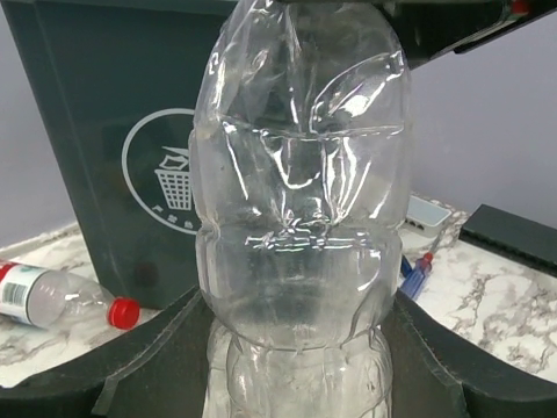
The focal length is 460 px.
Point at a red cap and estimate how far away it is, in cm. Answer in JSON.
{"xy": [123, 314], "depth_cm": 47.9}
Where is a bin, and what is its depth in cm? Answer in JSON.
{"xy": [115, 40], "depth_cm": 35.0}
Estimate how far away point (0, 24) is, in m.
0.54
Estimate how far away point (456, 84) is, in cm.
76.0
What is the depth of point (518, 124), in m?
0.72
